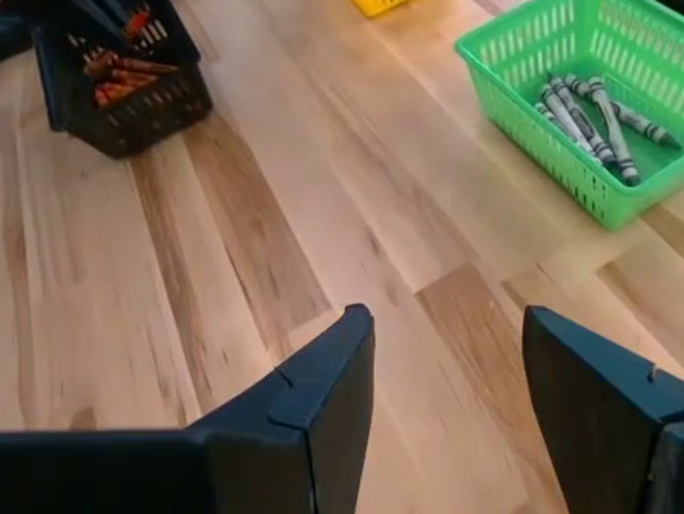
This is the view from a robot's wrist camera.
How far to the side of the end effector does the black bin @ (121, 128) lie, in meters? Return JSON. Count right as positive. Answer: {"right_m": -0.223}
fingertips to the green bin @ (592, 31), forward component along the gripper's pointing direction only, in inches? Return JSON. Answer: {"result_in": 10.8}
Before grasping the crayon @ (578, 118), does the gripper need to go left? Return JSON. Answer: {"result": false}
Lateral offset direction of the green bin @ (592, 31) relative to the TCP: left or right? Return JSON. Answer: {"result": "right"}
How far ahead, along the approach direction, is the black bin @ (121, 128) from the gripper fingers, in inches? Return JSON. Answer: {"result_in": 10.7}
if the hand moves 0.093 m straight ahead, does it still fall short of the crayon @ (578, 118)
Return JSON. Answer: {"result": true}
